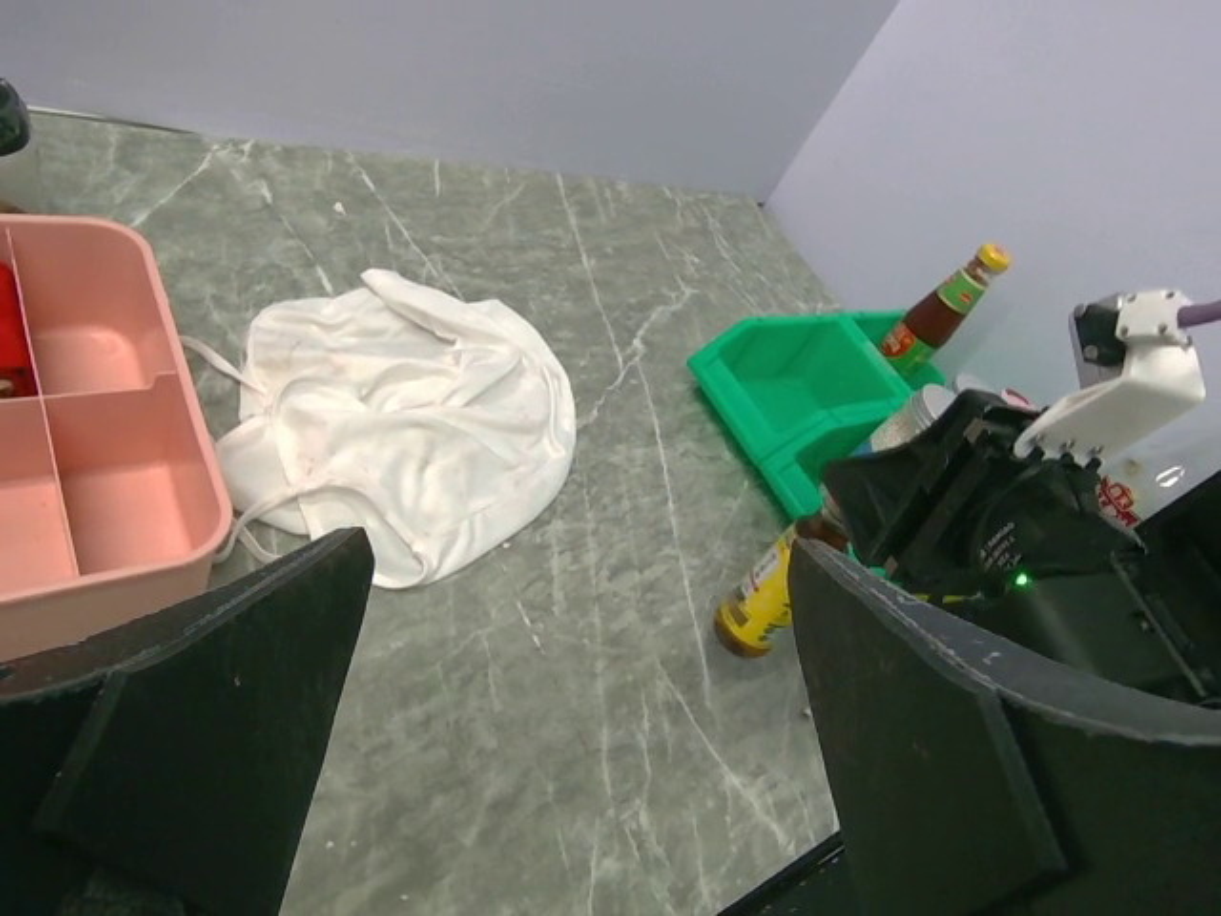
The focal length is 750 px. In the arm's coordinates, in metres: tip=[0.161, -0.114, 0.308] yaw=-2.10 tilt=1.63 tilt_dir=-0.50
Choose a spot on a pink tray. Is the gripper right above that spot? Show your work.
Pink tray: at (117, 510)
Going straight down, the gripper lands at: (326, 890)
Offset right in the image ≈ -0.160 m
Offset up in the image ≈ 0.168 m
Image right, in the arm's axes = (cos(yaw), sin(yaw)) = (cos(-2.10), sin(-2.10)) = (-0.505, -0.863)
Image up, in the arm's axes = (-sin(yaw), cos(yaw)) = (0.863, -0.505)
Move = offset right × image right + offset up × image up = -0.160 × (-0.505, -0.863) + 0.168 × (0.863, -0.505) = (0.226, 0.053) m
Target = tip + move = (0.161, -0.114) + (0.226, 0.053) = (0.387, -0.061) m
Length of the move = √(0.226² + 0.053²) = 0.232 m
Lined up (within 0.02 m)? 0.232 ≥ 0.02, so no
